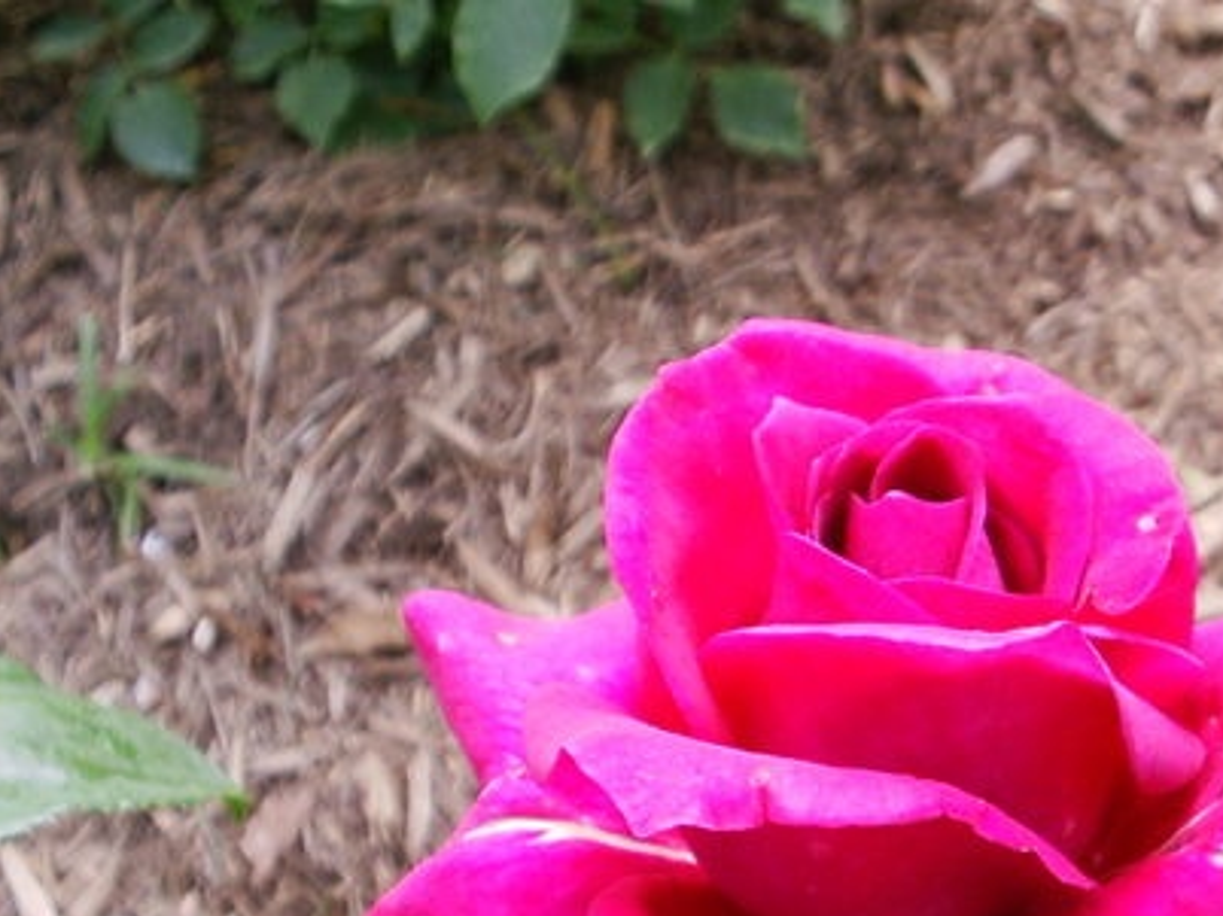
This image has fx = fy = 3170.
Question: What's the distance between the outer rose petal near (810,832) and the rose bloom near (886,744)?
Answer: 0.011m

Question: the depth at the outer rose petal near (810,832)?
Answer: 0.298m

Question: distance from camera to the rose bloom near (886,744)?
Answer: 0.300m

